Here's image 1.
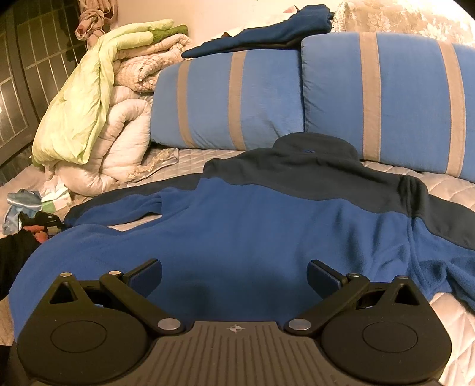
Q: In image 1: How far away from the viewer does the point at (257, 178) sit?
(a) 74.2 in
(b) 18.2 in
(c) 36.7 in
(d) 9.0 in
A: b
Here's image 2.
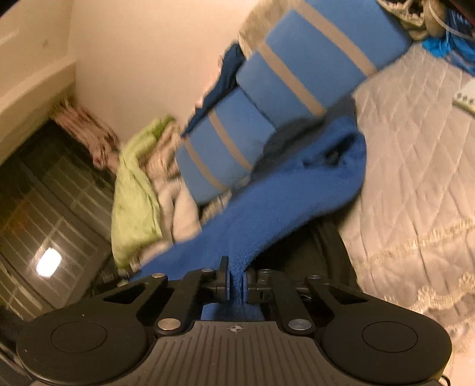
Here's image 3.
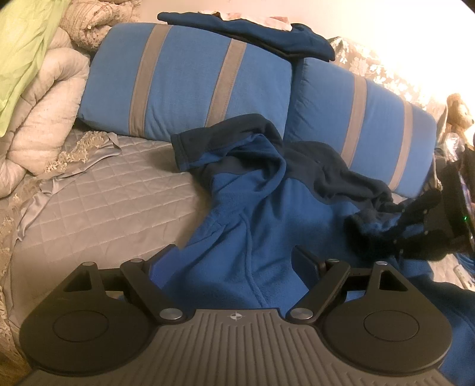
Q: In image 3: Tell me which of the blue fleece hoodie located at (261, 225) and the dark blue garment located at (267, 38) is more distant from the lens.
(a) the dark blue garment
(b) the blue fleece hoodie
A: a
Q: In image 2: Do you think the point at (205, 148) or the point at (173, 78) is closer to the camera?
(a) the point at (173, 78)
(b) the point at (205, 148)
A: b
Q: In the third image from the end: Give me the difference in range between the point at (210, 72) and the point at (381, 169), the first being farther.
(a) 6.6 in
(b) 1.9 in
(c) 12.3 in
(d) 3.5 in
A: a
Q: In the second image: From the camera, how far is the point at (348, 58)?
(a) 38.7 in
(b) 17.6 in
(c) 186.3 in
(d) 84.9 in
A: b
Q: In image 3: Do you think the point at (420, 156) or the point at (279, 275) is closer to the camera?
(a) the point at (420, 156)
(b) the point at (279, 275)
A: b
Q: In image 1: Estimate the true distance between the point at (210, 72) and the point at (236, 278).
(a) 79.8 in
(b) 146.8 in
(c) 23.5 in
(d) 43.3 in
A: c
